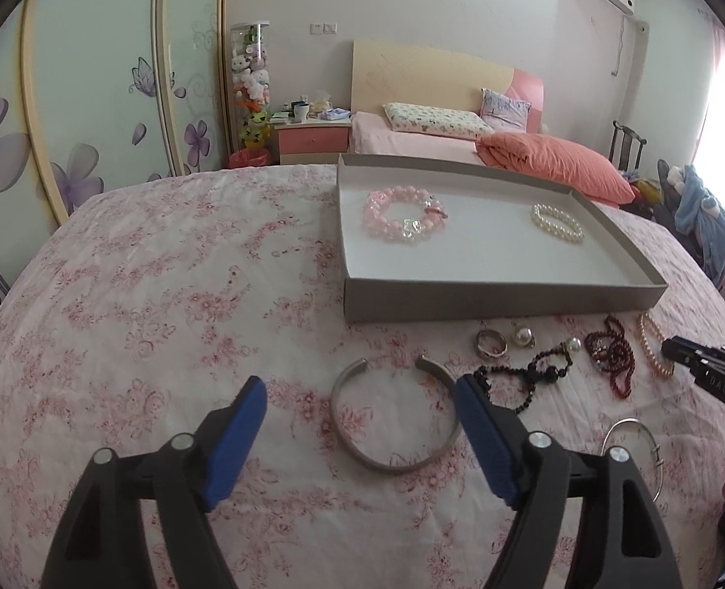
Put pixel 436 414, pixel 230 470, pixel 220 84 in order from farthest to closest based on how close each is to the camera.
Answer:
pixel 220 84
pixel 436 414
pixel 230 470

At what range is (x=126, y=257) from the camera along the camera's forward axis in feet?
0.717

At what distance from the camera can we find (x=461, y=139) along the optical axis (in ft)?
5.153

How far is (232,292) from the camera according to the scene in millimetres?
195

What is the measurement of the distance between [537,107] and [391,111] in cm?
126.7

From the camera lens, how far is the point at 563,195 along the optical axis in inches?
13.38

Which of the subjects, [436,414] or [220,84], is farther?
[220,84]

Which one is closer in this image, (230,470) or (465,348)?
(230,470)

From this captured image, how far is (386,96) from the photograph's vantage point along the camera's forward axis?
1.751 meters

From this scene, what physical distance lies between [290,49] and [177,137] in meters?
1.037

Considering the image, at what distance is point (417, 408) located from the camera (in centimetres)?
14.5

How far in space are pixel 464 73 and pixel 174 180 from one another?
84.64 inches

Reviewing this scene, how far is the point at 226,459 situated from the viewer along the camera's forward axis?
0.226ft

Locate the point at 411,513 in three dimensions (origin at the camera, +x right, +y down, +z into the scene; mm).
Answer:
(22, 95, 106)

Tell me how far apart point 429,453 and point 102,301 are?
0.846 ft

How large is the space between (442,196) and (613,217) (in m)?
0.346

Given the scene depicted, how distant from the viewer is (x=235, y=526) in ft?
0.309

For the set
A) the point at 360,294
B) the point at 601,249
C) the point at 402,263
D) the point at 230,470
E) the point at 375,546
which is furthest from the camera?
the point at 601,249

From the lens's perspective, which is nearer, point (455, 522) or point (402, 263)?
point (455, 522)

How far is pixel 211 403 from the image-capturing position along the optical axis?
0.448ft

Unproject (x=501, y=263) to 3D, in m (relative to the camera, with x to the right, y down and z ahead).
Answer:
(0.117, -0.027, 0.235)

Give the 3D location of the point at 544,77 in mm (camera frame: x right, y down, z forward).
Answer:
(1461, -1767, 1640)

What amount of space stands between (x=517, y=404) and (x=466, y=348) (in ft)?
0.153
